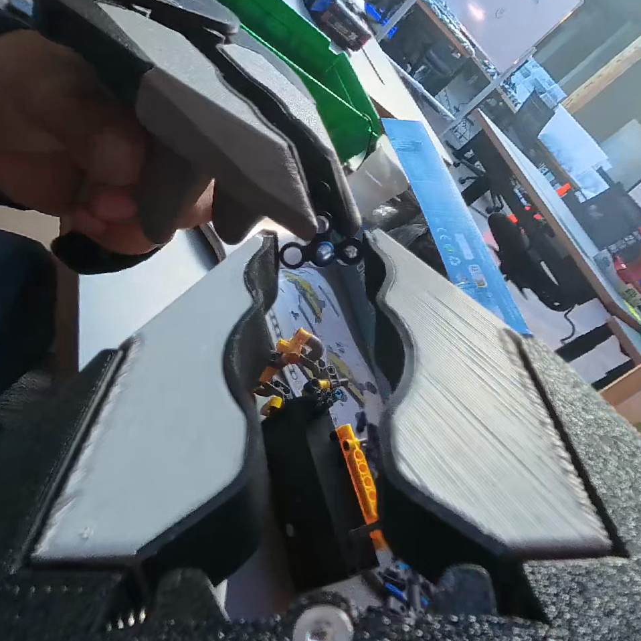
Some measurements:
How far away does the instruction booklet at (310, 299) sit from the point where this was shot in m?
~0.514 metres
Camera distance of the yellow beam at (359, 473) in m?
~0.325 metres
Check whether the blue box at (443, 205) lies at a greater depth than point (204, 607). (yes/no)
Yes
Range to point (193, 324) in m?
~0.100 metres
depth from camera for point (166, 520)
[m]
~0.068 metres
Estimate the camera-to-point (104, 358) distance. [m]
~0.093 metres
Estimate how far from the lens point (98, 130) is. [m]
~0.177 metres
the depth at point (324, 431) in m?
~0.338 metres
